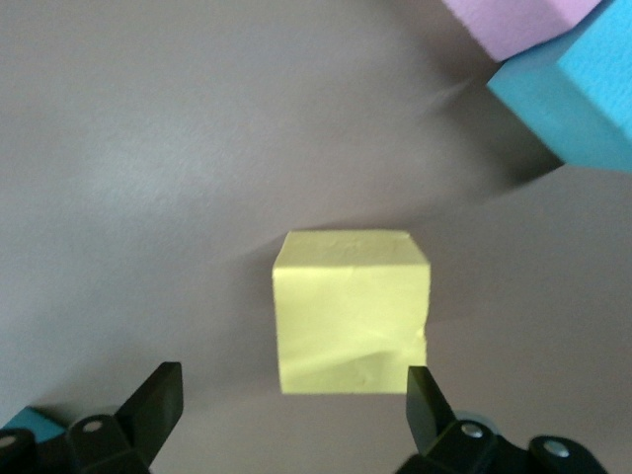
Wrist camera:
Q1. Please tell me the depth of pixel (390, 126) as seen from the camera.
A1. 19.1 centimetres

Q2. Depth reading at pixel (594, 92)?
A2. 12.6 centimetres

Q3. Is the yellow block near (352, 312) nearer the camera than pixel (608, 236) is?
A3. yes

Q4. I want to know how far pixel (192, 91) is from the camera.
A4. 19.1 centimetres

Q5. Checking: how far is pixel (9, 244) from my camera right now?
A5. 22.0 centimetres

